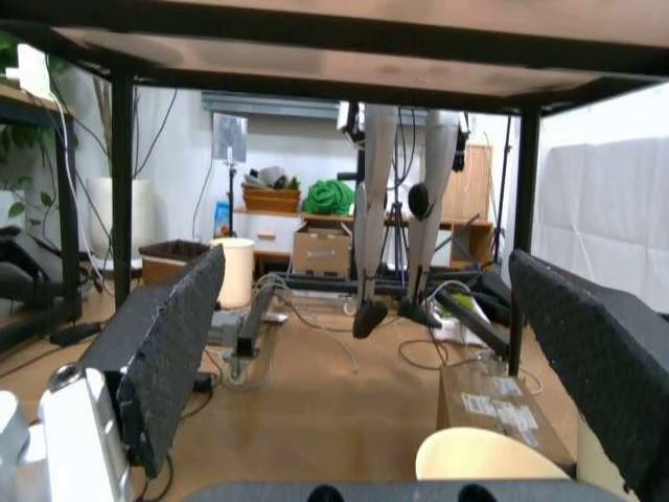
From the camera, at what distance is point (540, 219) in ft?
6.005

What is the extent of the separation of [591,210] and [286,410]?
146.8 cm

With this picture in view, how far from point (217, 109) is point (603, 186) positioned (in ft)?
7.356

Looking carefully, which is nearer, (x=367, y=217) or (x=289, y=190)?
(x=367, y=217)

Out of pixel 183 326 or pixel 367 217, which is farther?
pixel 367 217

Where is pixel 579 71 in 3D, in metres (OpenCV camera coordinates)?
(0.457, -0.256, 0.613)

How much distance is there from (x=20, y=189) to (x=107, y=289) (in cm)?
85.6

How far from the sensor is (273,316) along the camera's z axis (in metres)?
1.787

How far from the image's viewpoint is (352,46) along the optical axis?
59.2 cm

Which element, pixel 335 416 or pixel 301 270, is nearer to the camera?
pixel 335 416

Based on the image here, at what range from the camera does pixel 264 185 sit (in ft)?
7.473

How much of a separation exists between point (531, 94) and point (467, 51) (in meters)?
0.417

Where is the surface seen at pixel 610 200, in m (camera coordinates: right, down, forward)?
(1.169, -0.179, 1.395)

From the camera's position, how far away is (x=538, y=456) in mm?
501

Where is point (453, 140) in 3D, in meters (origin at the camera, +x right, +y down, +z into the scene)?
(0.402, -0.287, 1.110)

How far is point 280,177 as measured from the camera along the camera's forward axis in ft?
7.457

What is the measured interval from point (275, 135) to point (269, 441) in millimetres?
1902

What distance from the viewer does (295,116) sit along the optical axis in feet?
8.136

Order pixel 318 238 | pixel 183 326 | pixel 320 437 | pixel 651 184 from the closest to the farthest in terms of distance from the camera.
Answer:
pixel 183 326 → pixel 320 437 → pixel 651 184 → pixel 318 238

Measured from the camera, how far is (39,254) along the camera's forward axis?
162.8 cm

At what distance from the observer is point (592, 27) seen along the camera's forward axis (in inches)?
21.54

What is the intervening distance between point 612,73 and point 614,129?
3.376 ft

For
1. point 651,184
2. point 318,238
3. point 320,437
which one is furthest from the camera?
point 318,238
